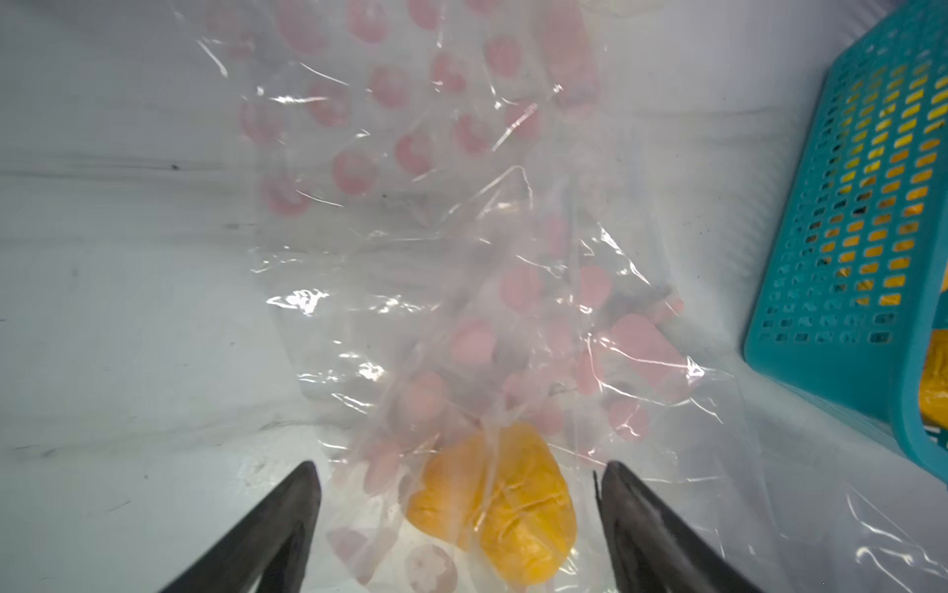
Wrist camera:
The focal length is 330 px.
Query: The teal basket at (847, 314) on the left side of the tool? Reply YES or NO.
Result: NO
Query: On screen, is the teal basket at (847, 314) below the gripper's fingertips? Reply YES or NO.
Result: NO.
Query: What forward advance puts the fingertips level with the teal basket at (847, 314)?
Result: 4.4 in more.
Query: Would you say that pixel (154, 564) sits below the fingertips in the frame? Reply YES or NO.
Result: YES.
